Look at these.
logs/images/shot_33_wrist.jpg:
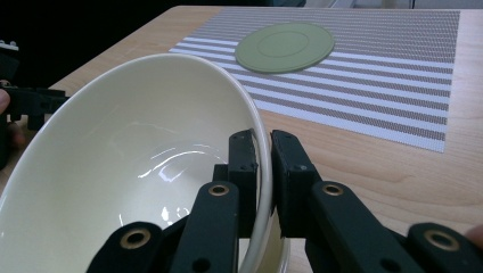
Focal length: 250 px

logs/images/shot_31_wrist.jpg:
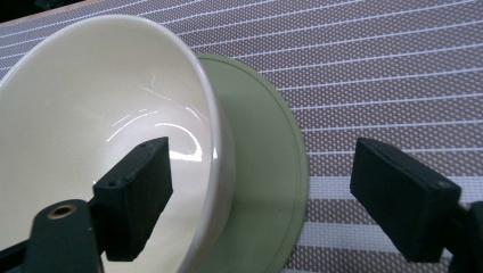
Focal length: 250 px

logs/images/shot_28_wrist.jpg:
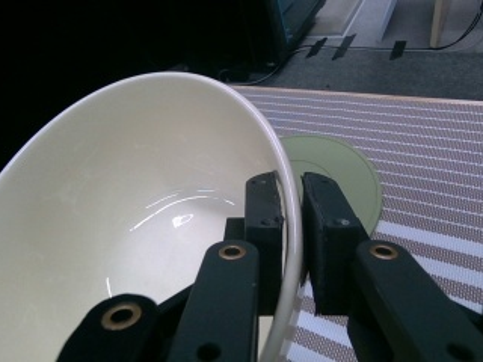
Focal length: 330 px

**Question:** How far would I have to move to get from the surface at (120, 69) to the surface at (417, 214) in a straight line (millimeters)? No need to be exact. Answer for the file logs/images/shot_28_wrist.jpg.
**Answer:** 1316 millimetres.

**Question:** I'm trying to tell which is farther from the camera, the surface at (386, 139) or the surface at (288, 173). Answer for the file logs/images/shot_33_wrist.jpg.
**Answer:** The surface at (386, 139).

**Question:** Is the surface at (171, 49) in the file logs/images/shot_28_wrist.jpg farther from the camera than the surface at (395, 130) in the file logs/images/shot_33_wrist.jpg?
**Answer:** Yes.

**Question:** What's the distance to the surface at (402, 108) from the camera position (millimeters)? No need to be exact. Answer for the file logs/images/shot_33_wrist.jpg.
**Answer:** 270 millimetres.

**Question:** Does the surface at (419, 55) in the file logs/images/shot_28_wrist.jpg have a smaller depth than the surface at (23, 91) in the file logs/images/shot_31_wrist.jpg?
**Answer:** No.

